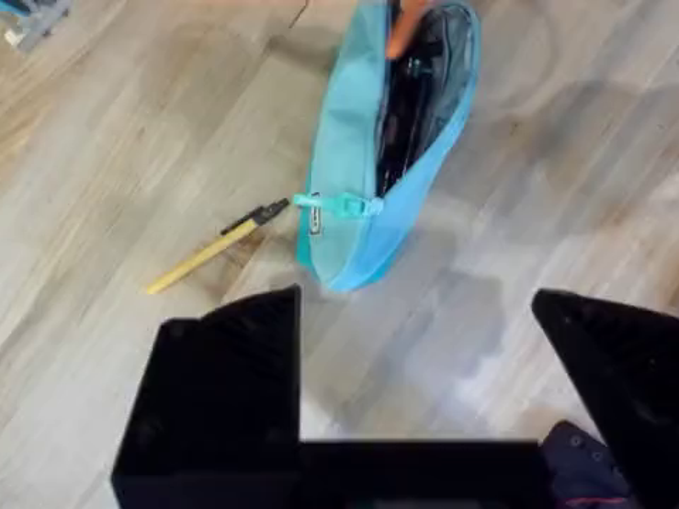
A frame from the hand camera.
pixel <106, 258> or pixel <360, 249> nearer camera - Pixel <360, 249>
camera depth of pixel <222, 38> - 454 millimetres
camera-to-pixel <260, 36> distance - 454 millimetres
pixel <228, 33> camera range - 454 millimetres
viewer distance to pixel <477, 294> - 443 millimetres
